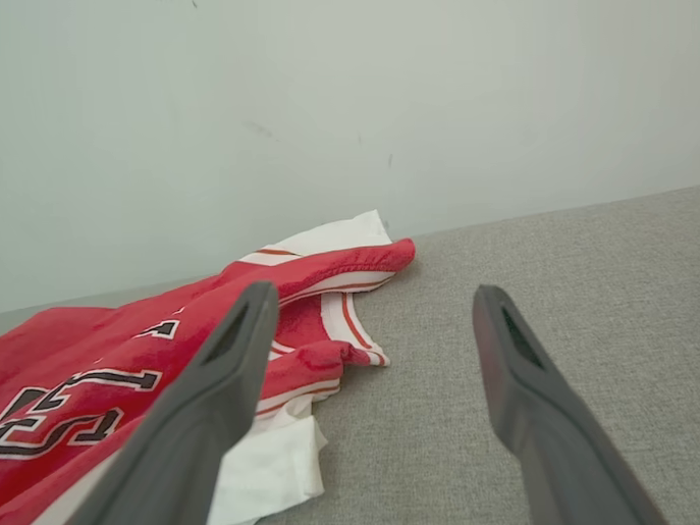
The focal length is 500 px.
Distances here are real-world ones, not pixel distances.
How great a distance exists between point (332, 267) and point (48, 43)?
1.847 feet

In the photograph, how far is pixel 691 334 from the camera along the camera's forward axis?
229 mm

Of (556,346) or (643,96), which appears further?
(643,96)

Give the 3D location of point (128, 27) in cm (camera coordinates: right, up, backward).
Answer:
(-27.2, 28.9, -60.8)

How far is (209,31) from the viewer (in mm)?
597

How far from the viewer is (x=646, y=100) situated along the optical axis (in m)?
0.562

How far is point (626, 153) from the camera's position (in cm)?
60.2

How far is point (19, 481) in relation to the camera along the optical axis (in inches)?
9.97

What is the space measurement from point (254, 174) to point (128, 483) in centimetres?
65.2

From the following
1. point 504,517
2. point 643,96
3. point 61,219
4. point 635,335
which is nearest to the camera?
point 504,517

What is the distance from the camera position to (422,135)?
629 mm

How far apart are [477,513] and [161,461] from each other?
0.522 feet

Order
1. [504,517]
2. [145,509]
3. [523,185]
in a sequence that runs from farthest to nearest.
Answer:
1. [523,185]
2. [504,517]
3. [145,509]

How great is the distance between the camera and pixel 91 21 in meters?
0.611

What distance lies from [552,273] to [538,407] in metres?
0.247

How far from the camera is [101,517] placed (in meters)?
0.064

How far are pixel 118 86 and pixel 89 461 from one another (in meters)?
0.555

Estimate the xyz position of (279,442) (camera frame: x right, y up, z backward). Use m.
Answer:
(-0.029, -0.075, -0.216)

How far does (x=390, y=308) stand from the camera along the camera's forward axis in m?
0.322

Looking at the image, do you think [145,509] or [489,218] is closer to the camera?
[145,509]

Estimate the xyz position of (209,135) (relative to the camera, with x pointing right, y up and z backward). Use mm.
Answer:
(-188, 171, -672)

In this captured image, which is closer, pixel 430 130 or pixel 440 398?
pixel 440 398

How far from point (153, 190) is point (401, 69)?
0.396 metres
